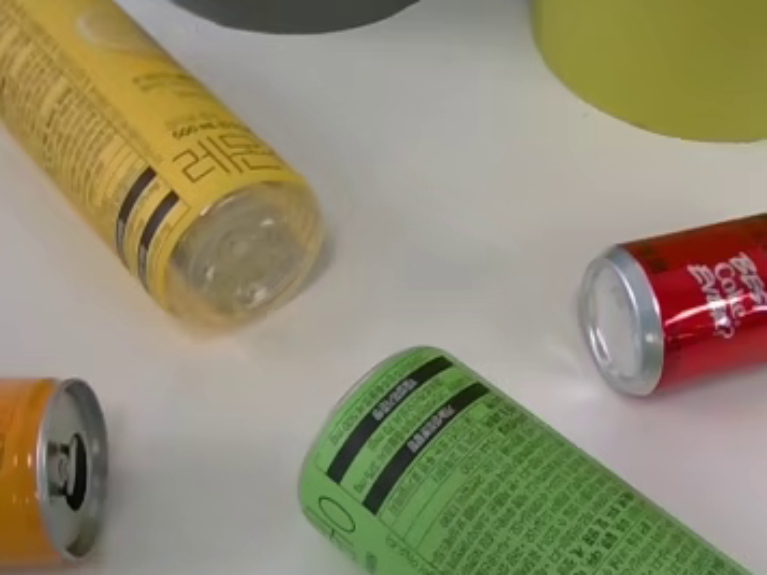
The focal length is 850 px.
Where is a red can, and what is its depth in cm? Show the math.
Pixel: (649, 315)
Opposite edges: (727, 223), (764, 363)
Apparent size = sqrt((764 - 727)^2 + (363 - 223)^2) = 145 px
Real size: about 4.9 cm
Depth = focal length * real size / apparent size = 850 * 4.9 / 145 = 28.7 cm
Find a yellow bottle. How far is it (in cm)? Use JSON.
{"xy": [205, 214], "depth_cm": 25.3}
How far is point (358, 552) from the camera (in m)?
0.225
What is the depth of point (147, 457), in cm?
27.3
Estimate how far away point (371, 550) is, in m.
0.220
